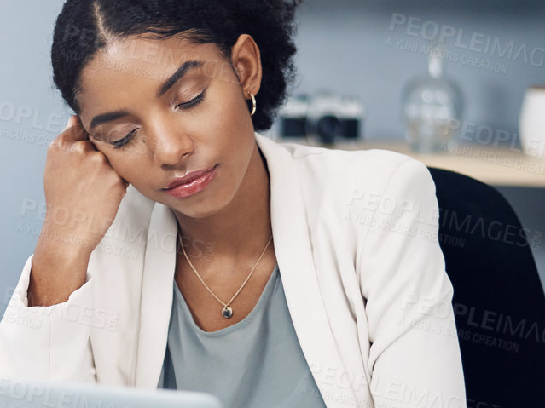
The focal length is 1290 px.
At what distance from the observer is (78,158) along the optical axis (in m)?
1.63

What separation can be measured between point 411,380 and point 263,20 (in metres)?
0.56

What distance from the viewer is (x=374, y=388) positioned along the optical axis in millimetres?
1499

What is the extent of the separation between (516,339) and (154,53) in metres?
0.55

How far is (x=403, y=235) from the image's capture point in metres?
1.54

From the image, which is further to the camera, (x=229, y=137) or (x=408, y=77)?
(x=408, y=77)

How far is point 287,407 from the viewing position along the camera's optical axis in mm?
1567

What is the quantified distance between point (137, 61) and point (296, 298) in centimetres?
34

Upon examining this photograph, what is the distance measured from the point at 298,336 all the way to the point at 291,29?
489mm

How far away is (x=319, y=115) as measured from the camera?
2.59 m

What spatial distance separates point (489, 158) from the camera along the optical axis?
2.54m

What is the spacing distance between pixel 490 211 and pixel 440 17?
1159 millimetres

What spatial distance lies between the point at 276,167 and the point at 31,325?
1.22ft

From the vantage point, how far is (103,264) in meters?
1.61

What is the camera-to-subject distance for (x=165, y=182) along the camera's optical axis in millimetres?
1531

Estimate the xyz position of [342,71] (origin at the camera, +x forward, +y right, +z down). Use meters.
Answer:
(2.78, 0.14, -0.28)

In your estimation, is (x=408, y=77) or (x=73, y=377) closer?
(x=73, y=377)

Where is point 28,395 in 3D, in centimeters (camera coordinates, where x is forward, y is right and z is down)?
(85, -16, 13)

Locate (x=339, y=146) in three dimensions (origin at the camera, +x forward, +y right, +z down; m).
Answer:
(2.56, 0.13, -0.11)

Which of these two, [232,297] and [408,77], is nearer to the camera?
[232,297]

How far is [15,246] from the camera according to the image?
2.97 metres
